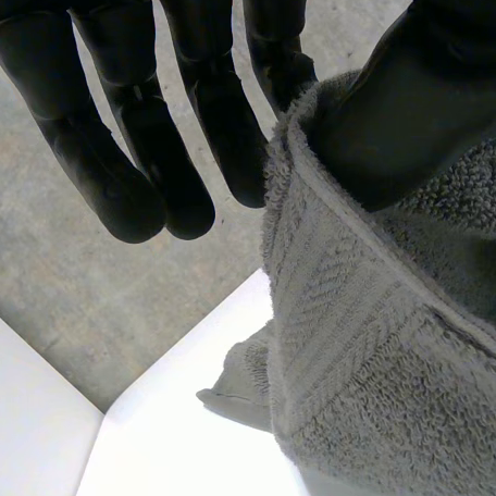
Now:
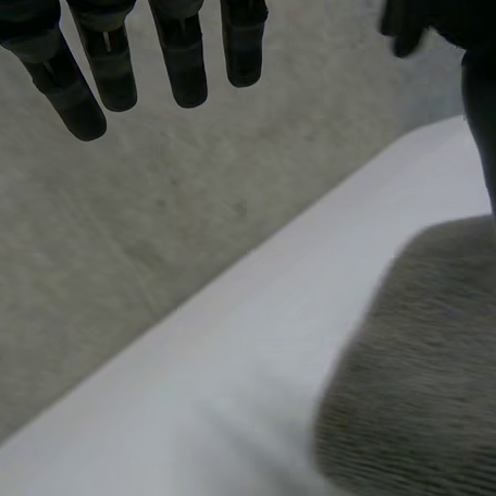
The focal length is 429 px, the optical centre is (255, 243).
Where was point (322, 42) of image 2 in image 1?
out of view
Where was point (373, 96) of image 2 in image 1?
out of view
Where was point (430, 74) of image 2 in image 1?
out of view
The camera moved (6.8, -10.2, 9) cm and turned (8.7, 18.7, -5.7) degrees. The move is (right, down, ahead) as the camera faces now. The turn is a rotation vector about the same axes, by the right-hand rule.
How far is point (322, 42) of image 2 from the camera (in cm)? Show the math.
Match in image 1: out of view, so can't triangulate
Depth ~ 82.4 cm
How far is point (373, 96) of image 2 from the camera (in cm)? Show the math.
Match in image 1: out of view, so can't triangulate
Depth ~ 88.5 cm
